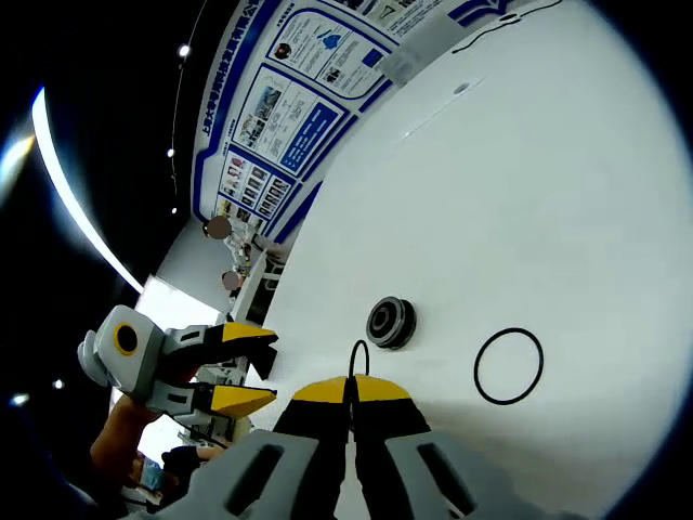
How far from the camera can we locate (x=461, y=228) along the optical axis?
0.589 feet

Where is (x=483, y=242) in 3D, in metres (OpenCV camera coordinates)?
(0.101, -0.020, 0.153)

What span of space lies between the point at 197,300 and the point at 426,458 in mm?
4380

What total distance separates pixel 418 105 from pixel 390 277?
1.531 feet

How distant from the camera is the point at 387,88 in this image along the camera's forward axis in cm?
157.8

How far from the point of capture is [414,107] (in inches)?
17.82

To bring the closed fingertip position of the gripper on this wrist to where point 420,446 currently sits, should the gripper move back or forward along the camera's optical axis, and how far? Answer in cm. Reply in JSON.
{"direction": "back", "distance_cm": 7.8}

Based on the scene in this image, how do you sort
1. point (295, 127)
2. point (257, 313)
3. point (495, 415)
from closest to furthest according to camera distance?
point (495, 415), point (295, 127), point (257, 313)

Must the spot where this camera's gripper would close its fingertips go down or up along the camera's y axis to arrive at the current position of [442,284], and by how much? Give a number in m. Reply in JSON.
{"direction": "up", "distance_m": 0.049}

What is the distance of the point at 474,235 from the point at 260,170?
10.015 ft

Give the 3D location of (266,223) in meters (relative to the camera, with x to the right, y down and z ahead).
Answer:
(-1.393, -0.744, 3.570)

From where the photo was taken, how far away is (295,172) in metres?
2.633

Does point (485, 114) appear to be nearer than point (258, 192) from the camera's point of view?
Yes

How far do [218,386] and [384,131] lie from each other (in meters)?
0.658

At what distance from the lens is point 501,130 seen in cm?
17.4

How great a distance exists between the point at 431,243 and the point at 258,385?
46.6 centimetres

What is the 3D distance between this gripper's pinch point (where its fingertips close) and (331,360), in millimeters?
136

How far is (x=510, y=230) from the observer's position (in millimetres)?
134

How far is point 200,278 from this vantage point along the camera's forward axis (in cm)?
354.9

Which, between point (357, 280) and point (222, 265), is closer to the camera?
point (357, 280)

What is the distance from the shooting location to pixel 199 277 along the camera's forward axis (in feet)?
11.620

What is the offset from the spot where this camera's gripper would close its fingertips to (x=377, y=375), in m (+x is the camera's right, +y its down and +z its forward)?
(0.019, 0.030, 0.056)

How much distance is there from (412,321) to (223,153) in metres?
3.238

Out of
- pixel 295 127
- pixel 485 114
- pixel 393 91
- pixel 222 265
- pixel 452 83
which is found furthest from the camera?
pixel 222 265

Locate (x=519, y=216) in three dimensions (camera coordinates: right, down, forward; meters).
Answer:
(0.122, -0.038, 0.131)

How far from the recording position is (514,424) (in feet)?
0.244

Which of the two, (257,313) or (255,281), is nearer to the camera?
(255,281)
